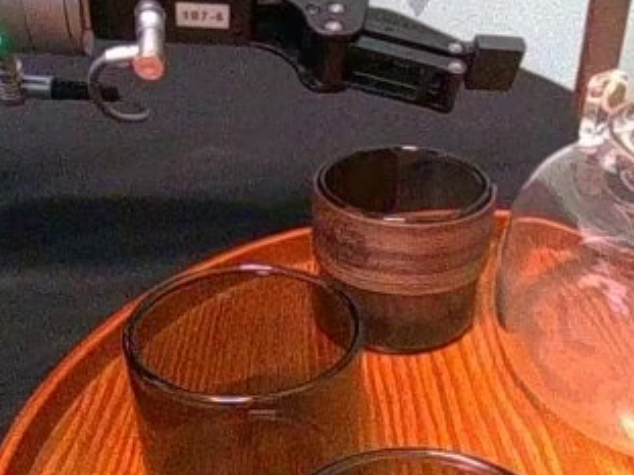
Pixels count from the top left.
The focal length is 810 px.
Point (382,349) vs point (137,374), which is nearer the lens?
That's point (137,374).
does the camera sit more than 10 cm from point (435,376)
Yes.
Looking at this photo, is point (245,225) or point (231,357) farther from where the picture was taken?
Point (245,225) is farther.
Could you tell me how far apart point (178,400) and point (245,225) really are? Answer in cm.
It's about 22.5 cm.
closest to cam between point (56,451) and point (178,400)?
Point (178,400).
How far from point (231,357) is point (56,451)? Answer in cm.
Somewhere around 6.5 cm.
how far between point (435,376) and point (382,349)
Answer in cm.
Straight line: 2.5 cm.
